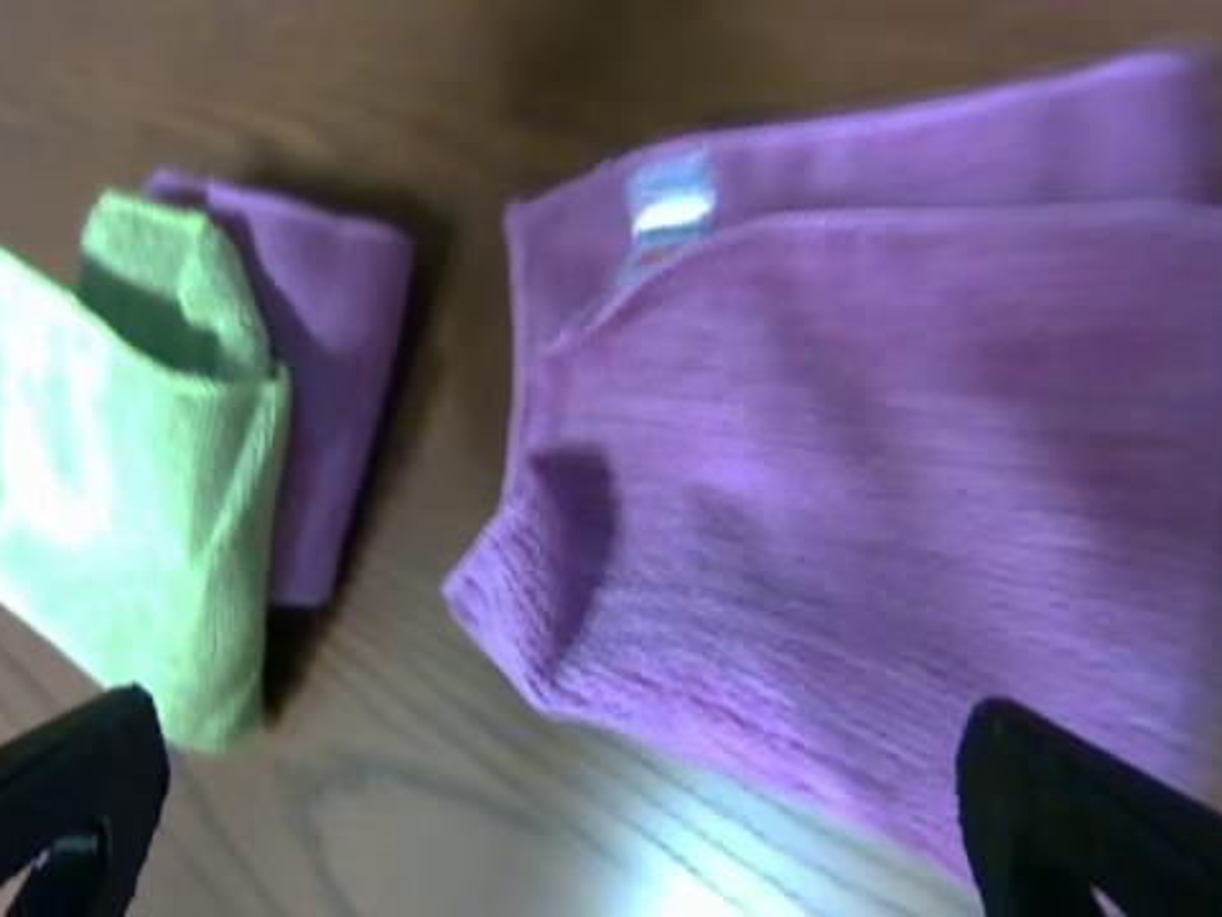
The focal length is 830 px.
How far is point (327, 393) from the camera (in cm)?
25.6
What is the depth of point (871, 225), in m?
0.183
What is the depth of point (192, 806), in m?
0.302
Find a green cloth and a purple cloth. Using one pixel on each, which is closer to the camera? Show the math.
Green cloth: pixel (120, 454), depth ≈ 25.0 cm
Purple cloth: pixel (892, 469), depth ≈ 17.8 cm
Depths: 17.8 < 25.0
Closer to the camera: purple cloth
